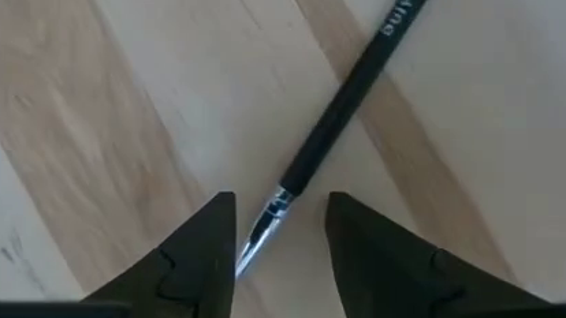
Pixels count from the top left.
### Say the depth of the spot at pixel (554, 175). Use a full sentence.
The spot at pixel (554, 175) has a depth from the camera of 4.2 inches.

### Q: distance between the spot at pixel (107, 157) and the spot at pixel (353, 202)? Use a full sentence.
Measured point to point, the spot at pixel (107, 157) and the spot at pixel (353, 202) are 2.6 inches apart.

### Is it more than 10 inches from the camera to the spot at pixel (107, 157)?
Nope

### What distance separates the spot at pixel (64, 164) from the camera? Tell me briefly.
The spot at pixel (64, 164) sits 4.6 inches from the camera.

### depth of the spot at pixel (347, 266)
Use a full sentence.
From the viewpoint of this photo, the spot at pixel (347, 266) is 3.7 inches away.

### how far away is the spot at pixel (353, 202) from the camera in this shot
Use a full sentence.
From the viewpoint of this photo, the spot at pixel (353, 202) is 4.0 inches away.

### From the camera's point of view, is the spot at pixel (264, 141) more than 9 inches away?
Nope

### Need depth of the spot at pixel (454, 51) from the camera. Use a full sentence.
Seen from the camera, the spot at pixel (454, 51) lies at a depth of 4.1 inches.

